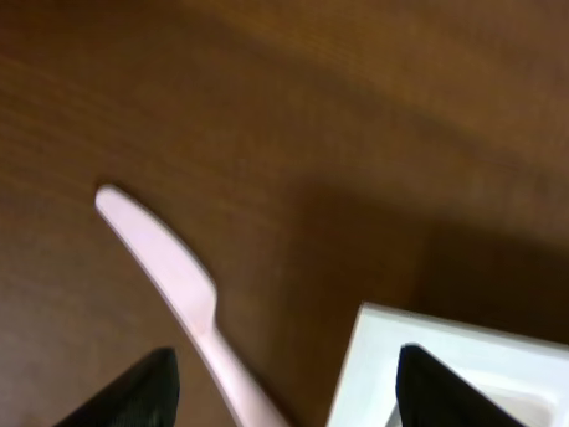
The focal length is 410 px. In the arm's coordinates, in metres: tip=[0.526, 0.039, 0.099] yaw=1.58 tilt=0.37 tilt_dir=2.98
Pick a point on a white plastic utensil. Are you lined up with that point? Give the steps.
White plastic utensil: at (180, 278)
Going straight down, the gripper lands at: (276, 273)
Gap right in the picture ≈ -0.046 m
Gap up in the picture ≈ -0.003 m
Picture right, in the arm's axes = (cos(yaw), sin(yaw)) = (cos(1.58), sin(1.58)) = (-0.009, 1.000)
Picture up, in the arm's axes = (-sin(yaw), cos(yaw)) = (-1.000, -0.009)
Move = gap right × picture right + gap up × picture up = -0.046 × (-0.009, 1.000) + (-0.003) × (-1.000, -0.009) = (0.003, -0.046) m
Goal = tip + move = (0.526, 0.039) + (0.003, -0.046) = (0.529, -0.007) m
Length of the move = √(0.003² + (-0.046)²) = 0.046 m
Lined up (within 0.02 m)? 0.046 ≥ 0.02, so no
